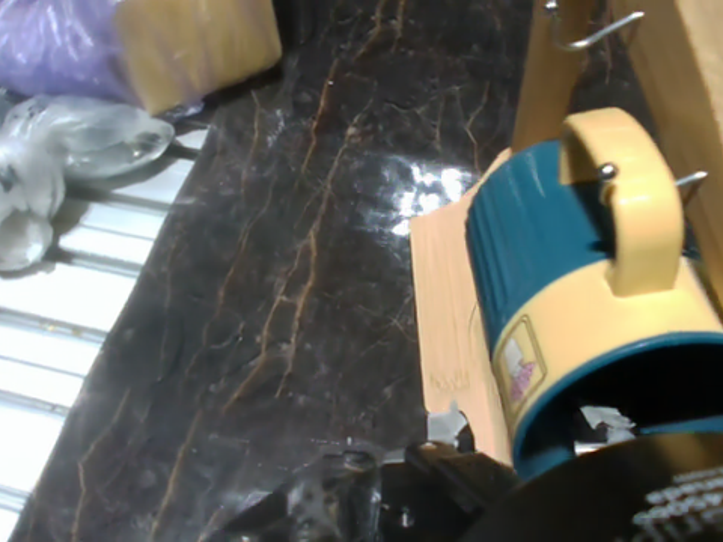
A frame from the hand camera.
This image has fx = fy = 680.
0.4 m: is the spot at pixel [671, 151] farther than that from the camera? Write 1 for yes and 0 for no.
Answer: 0
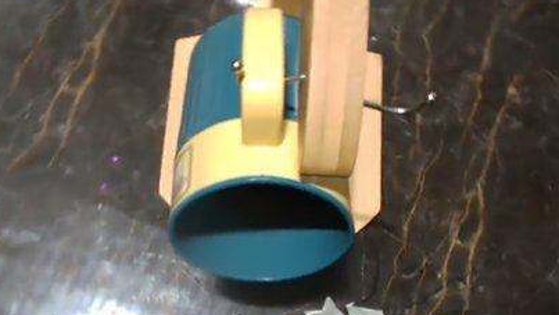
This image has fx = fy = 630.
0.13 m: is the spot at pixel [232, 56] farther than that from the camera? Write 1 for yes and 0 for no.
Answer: 1
